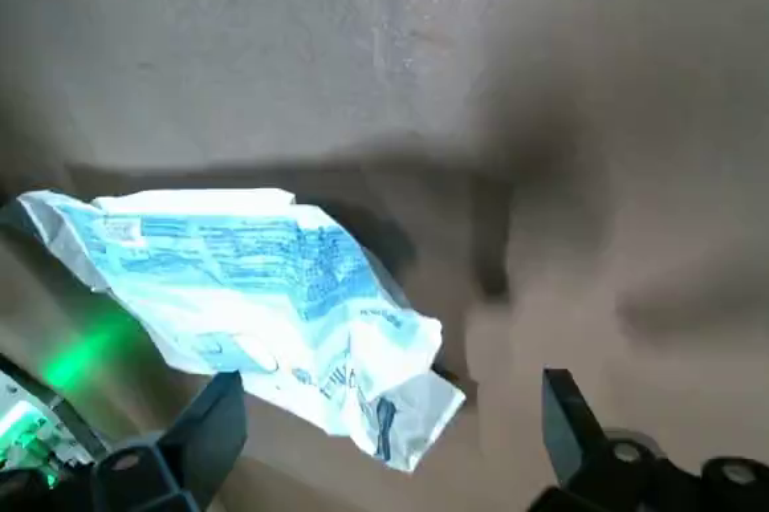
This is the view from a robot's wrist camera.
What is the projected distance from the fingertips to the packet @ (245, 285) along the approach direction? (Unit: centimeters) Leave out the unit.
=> 3.8
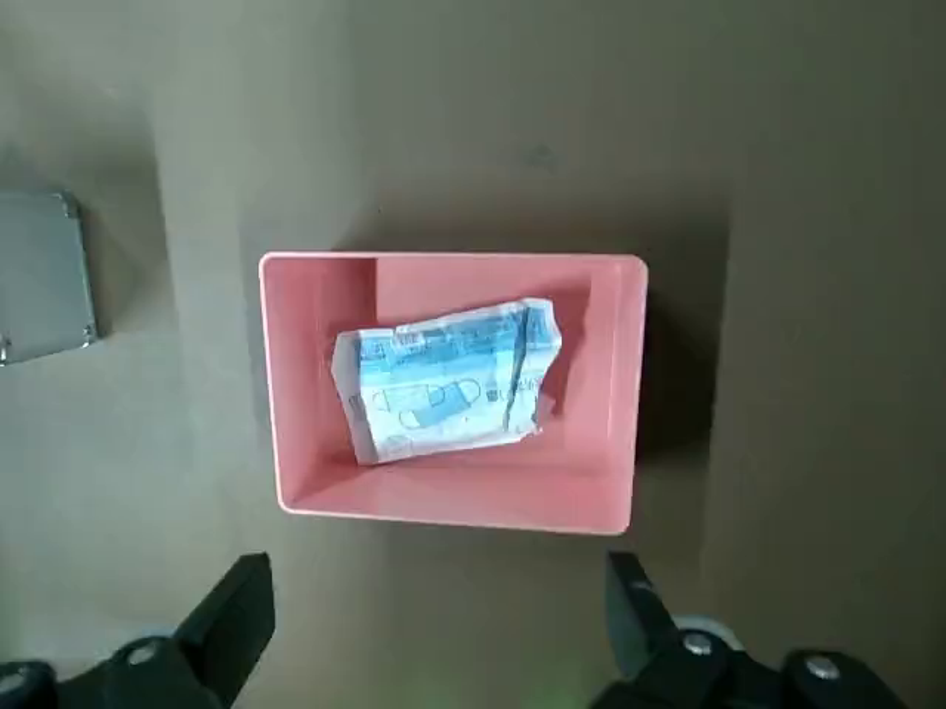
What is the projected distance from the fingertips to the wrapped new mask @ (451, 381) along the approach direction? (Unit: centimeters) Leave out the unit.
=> 41.5
